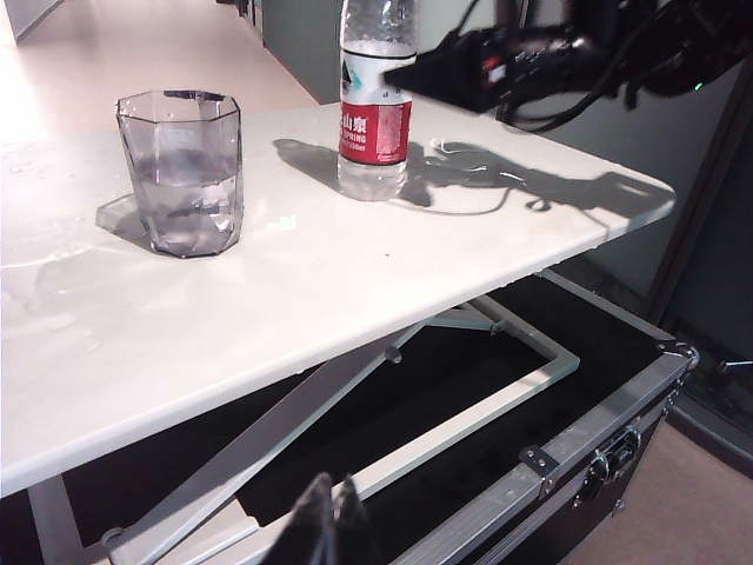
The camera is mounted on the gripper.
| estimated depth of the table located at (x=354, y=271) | 40.3 cm |
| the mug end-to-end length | 12.2 cm |
